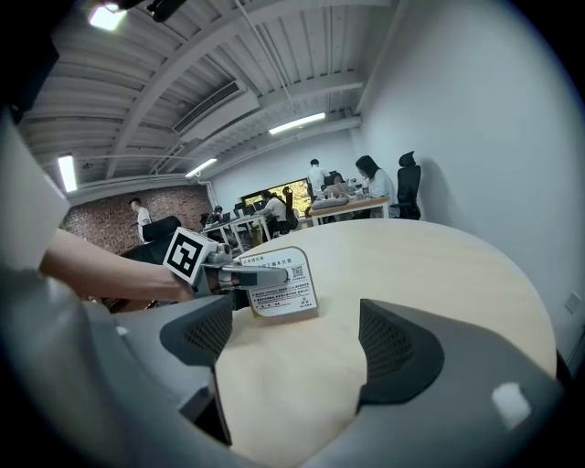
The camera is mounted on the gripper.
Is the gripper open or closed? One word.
Open

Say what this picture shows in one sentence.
A wide-angle view over a round light wood table in an office, with a white printed card on the table and people at desks in the background.

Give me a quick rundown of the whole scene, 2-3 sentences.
A gripper with dark ribbed pads is over a light wood table, facing a white card with printed text and a QR code. An arm comes in from the left, next to a black and white square marker. Behind the table is an office with people, desks, a brick wall and ceiling lights.

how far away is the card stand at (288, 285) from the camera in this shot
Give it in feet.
0.8

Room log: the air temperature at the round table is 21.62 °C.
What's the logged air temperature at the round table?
The logged air temperature at the round table is 21.62 °C.

